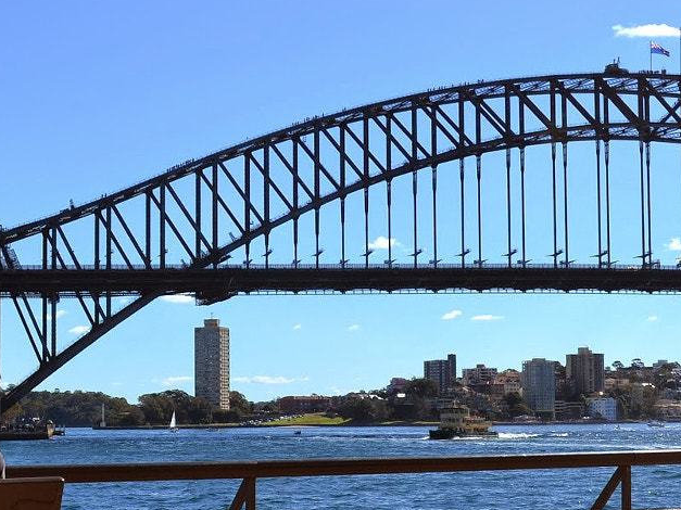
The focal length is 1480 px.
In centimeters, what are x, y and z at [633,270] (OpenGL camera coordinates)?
(1201, -64, -5997)

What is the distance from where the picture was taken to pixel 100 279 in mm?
60595

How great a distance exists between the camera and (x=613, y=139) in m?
70.0

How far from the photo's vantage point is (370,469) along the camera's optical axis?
6.14 metres

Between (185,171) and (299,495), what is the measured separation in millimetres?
38041

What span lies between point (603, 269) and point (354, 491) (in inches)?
963

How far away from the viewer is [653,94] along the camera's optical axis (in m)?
70.9

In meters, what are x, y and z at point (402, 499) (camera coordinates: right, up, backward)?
(1.34, -5.29, -31.66)

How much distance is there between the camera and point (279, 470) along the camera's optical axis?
6.01 metres

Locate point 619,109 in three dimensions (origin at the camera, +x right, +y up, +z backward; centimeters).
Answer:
(1333, 697, -7030)

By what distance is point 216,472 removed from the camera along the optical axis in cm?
593

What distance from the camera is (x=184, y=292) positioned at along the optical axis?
60632 mm

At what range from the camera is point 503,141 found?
6878cm

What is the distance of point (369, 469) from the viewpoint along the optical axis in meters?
6.13
